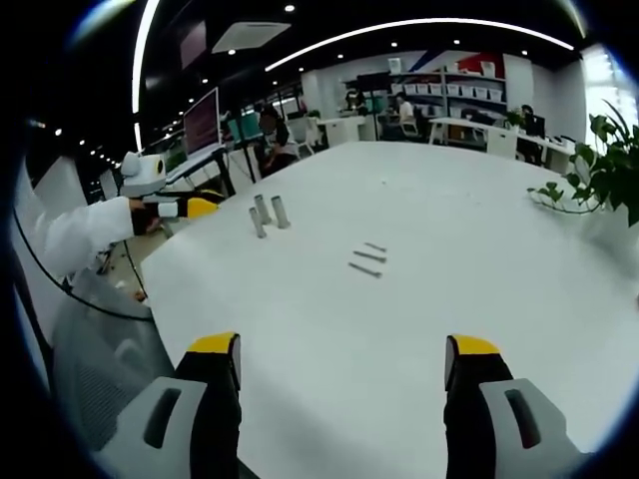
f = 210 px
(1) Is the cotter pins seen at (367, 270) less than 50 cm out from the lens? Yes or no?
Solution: yes
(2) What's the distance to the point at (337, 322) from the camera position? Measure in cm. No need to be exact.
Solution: 23 cm
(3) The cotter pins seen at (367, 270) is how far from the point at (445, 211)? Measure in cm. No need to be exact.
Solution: 22 cm
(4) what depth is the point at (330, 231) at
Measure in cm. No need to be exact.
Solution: 38 cm
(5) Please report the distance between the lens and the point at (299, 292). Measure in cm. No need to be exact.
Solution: 27 cm
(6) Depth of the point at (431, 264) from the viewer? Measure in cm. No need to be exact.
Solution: 27 cm
